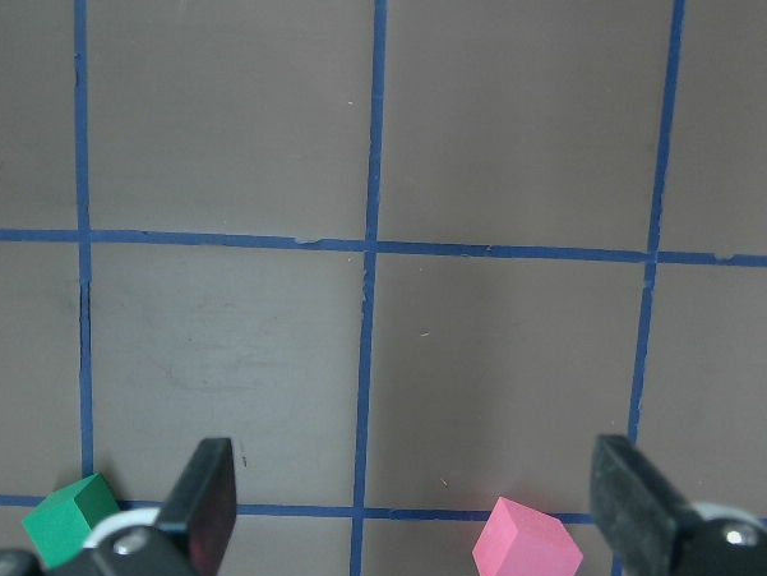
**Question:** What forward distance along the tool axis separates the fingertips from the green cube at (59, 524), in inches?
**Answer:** 10.7

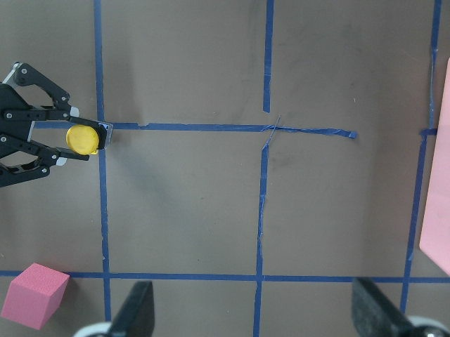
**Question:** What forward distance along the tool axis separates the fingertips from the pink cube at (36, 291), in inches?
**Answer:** 11.2

